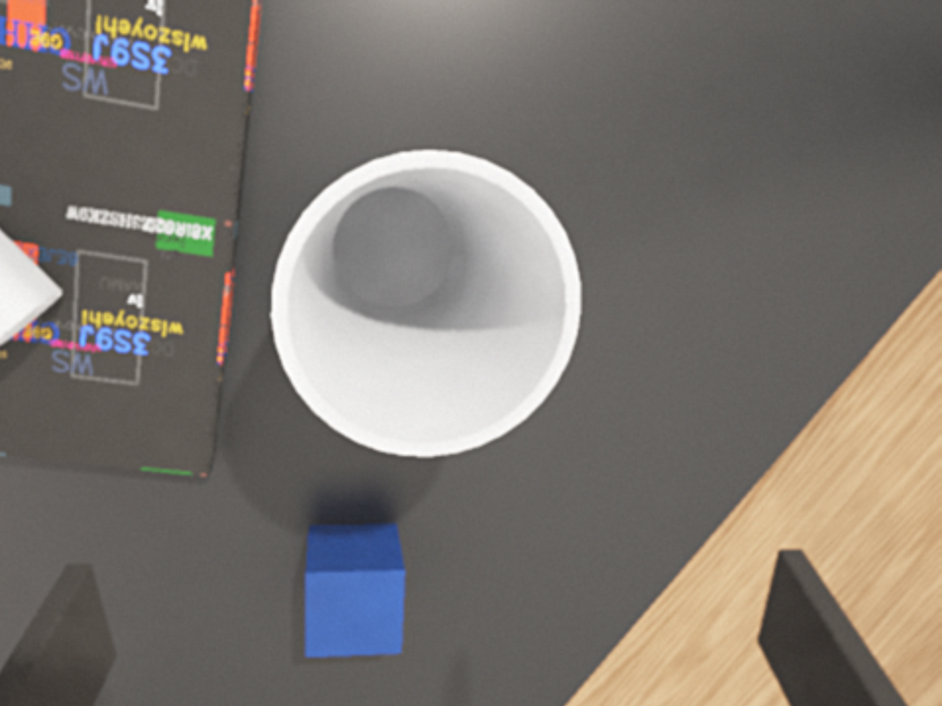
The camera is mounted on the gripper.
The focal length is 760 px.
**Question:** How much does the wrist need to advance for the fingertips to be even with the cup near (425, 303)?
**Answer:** In the pointing direction, the distance still to close between the jaws and the cup near (425, 303) is 6.4 inches.

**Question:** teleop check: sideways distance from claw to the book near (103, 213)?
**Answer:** The lateral move that lines the hand up with the book near (103, 213) is 4.2 inches left.

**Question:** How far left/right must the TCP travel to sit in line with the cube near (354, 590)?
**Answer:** Measured left/right from the fingertips, the cube near (354, 590) sits 1.1 inches left.

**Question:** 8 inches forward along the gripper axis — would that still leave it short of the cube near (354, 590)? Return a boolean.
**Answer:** false

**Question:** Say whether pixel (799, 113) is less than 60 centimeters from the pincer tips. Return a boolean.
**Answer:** true

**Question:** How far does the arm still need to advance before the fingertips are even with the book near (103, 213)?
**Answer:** Along where the gripper points, the separation between its tips and the book near (103, 213) is 6.0 inches.

